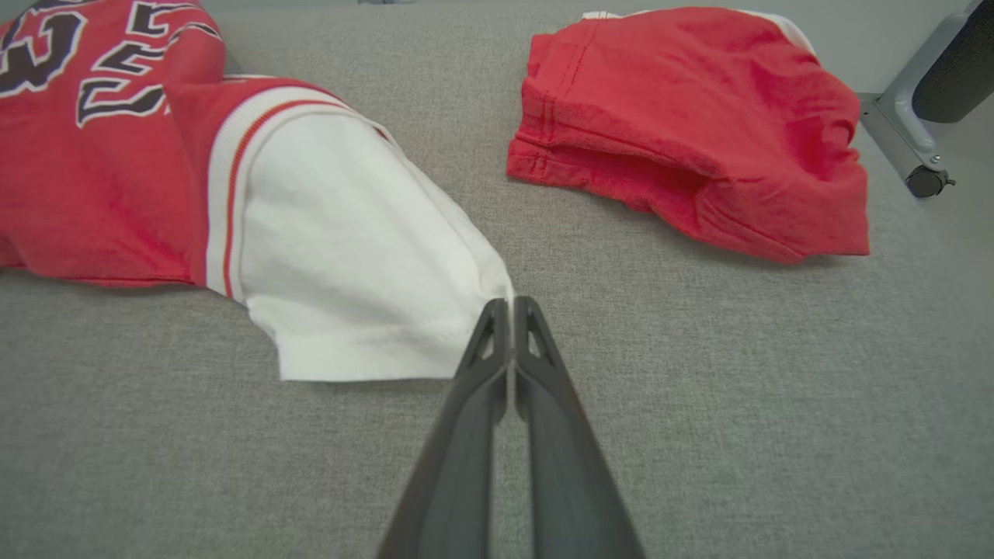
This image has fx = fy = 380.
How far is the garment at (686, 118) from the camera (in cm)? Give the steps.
Physical size ≈ 15.1 cm
Endpoints: (524, 82), (857, 156)
Apparent size = sqrt((857 - 524)^2 + (156 - 82)^2) = 341 px
Distance from the camera = focal length * physical size / apparent size = 380 * 15.1 / 341 = 16.8 cm
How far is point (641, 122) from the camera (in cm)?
15.9
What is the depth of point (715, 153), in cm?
14.7
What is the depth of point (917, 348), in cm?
15.1
